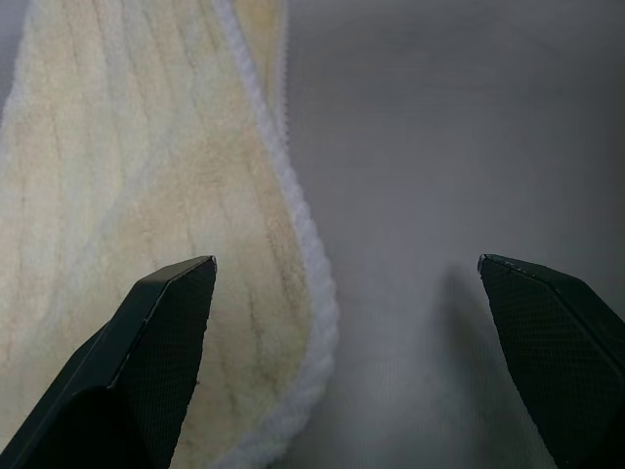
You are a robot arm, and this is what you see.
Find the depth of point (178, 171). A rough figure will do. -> 14 cm.
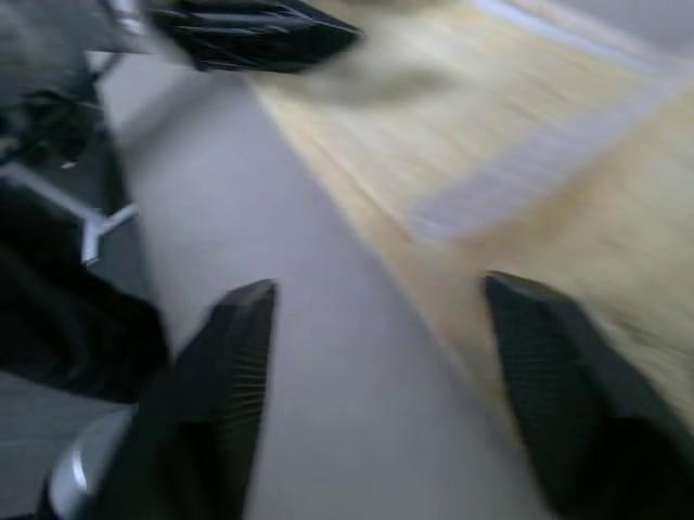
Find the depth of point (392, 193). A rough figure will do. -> 16 cm.
